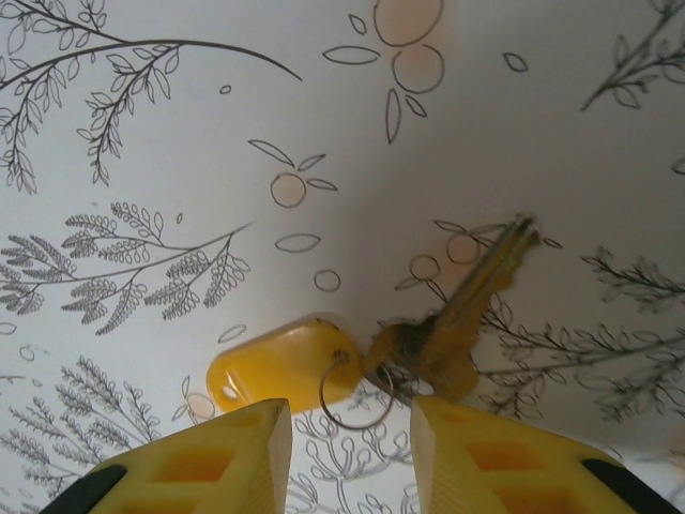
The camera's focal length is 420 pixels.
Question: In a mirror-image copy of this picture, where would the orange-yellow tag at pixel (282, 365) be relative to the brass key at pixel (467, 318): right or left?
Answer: right

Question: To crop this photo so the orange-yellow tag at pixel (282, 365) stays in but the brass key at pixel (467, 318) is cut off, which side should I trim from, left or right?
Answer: right

